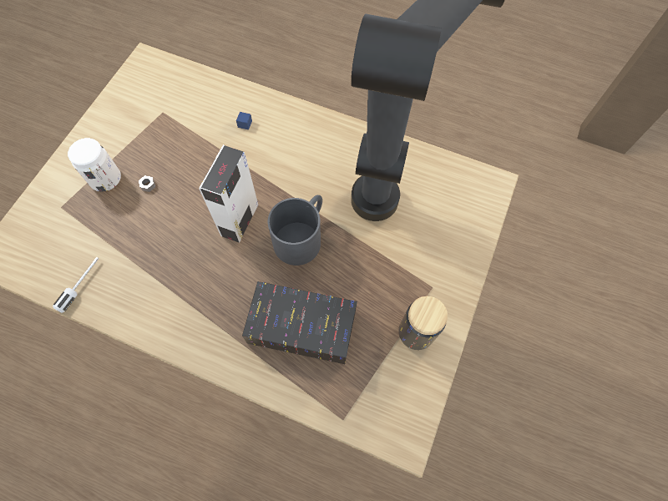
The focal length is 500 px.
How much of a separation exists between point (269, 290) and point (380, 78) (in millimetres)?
440

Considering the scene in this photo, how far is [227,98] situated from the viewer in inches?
41.54

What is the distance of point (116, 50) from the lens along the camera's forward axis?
7.632 feet

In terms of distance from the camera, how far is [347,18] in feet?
7.960

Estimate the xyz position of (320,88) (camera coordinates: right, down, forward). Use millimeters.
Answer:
(-62, -736, 2253)

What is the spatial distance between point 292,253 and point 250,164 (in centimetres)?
24.3

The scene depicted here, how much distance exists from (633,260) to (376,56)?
73.24 inches

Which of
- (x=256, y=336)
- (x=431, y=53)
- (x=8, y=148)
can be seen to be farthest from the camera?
(x=8, y=148)

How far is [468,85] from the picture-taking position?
227.0 cm

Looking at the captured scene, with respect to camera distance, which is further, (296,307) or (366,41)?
(296,307)

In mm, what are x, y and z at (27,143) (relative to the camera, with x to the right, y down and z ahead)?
(-1305, -456, 2114)

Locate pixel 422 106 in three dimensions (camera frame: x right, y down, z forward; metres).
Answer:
(0.393, -0.643, 2.219)

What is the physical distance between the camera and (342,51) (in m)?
2.342

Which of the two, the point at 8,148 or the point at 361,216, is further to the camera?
the point at 8,148

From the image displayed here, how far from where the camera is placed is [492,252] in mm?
921

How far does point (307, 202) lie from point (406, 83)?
395 millimetres

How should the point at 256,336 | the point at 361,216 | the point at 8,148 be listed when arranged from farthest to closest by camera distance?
1. the point at 8,148
2. the point at 361,216
3. the point at 256,336

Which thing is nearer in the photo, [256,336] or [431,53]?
[431,53]

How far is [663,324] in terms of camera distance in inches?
72.21

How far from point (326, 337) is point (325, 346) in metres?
0.015

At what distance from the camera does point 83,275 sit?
878 millimetres

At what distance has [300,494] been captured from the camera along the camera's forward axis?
1.594 metres

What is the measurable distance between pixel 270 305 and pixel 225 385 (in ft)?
0.499
